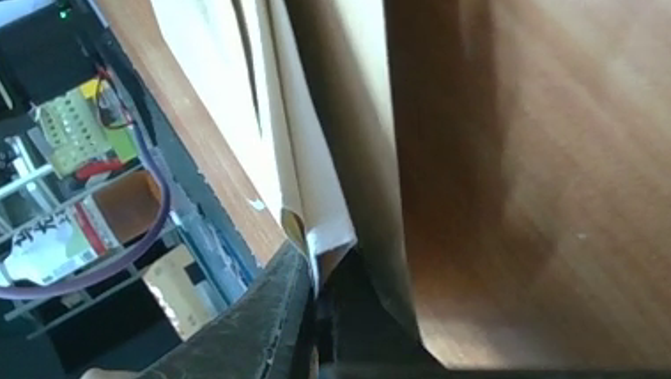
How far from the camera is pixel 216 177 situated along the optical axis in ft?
1.258

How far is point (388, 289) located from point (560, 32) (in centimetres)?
6.9

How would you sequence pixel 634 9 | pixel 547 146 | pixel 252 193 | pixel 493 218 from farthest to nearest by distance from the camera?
pixel 252 193 → pixel 493 218 → pixel 547 146 → pixel 634 9

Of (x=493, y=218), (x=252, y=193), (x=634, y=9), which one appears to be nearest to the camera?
(x=634, y=9)

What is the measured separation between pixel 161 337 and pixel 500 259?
438.9 centimetres

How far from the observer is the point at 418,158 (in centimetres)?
11.8

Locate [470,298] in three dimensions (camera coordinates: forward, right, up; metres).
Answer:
(0.130, 0.023, -0.018)

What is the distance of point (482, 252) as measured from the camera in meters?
0.114

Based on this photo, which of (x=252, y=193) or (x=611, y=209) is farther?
(x=252, y=193)

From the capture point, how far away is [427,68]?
0.321ft

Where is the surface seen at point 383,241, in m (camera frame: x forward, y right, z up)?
(0.121, 0.008, -0.008)

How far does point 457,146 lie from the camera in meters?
0.102

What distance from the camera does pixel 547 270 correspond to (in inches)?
3.83

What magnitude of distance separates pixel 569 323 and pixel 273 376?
0.041m

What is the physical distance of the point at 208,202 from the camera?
0.473 metres

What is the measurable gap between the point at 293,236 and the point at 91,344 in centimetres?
477.5

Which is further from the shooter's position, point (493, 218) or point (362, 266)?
point (362, 266)

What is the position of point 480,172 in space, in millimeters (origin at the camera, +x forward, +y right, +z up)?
(99, 19, 2)

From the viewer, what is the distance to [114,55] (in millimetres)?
512

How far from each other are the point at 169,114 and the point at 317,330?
0.342m

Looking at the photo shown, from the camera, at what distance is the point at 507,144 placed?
0.293 ft

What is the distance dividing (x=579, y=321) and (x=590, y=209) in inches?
0.89

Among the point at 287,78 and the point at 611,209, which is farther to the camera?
the point at 287,78
